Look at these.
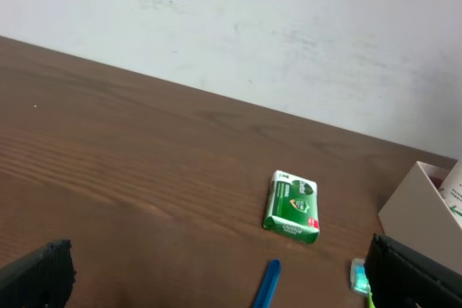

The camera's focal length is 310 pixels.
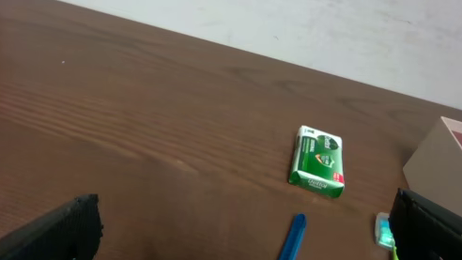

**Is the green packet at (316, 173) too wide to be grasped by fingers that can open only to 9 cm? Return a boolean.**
false

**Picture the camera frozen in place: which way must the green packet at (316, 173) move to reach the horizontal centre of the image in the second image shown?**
left

